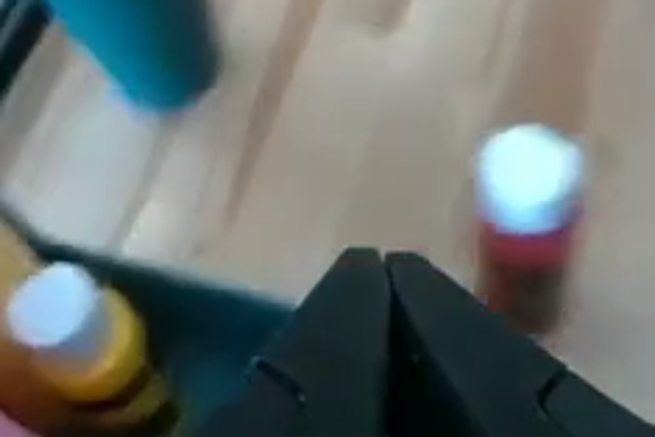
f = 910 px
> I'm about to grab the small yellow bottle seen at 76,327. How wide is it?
33 millimeters
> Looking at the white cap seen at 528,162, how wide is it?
30 millimeters
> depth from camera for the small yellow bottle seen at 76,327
260 millimeters
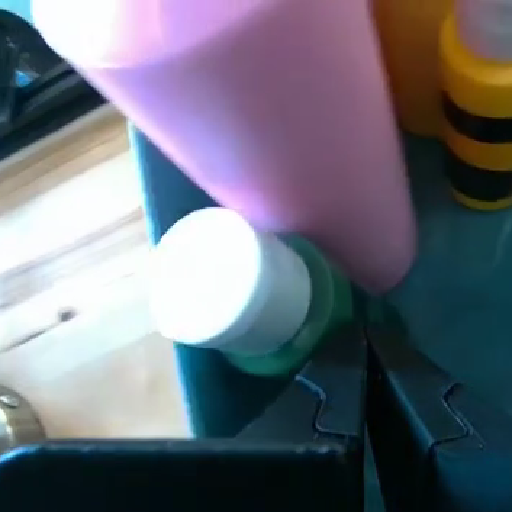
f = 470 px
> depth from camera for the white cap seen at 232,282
82 millimeters
